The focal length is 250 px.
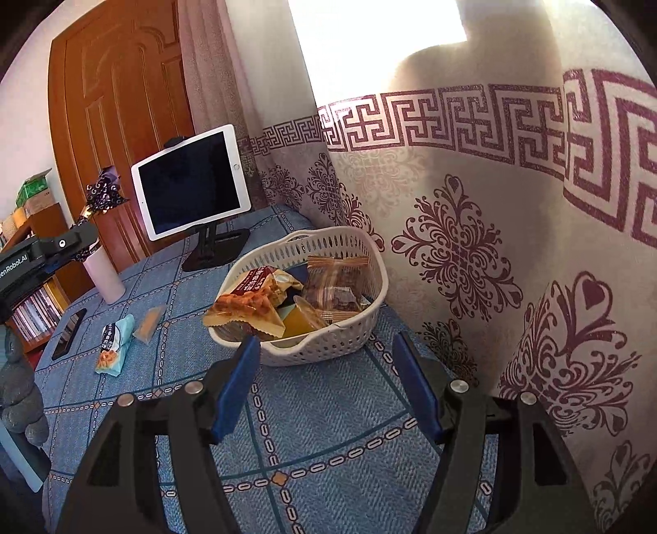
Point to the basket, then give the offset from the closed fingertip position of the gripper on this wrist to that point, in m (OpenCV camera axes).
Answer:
[304,238], offset (-0.028, -0.076, 0.176)

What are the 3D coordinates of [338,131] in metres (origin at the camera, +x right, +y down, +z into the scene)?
(0.010, -0.127, 0.204)

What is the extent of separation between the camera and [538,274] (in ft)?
0.386

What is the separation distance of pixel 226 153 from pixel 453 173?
0.376 meters

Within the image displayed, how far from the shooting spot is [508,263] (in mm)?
146

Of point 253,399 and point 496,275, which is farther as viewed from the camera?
point 253,399

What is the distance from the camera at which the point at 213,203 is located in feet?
1.369

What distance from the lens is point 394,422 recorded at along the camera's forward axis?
0.163m

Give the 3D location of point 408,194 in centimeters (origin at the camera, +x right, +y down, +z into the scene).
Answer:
(7.4, -7.0, 21.2)

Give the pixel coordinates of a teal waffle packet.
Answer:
[113, 341]

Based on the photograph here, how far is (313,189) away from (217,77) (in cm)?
44.6

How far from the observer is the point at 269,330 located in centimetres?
18.7

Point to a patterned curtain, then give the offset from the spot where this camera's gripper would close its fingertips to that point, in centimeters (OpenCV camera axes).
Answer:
(493,247), offset (12.1, -5.4, 2.7)

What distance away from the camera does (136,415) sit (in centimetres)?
5.3

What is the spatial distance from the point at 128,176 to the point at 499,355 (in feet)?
4.119

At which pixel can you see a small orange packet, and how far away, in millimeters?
[149,321], 315 millimeters

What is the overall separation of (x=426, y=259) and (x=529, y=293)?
0.121 m

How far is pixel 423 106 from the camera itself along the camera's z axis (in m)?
0.156

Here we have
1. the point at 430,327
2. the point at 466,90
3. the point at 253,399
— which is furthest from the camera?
the point at 430,327

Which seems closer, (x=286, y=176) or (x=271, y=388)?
(x=271, y=388)

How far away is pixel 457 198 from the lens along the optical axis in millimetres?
173
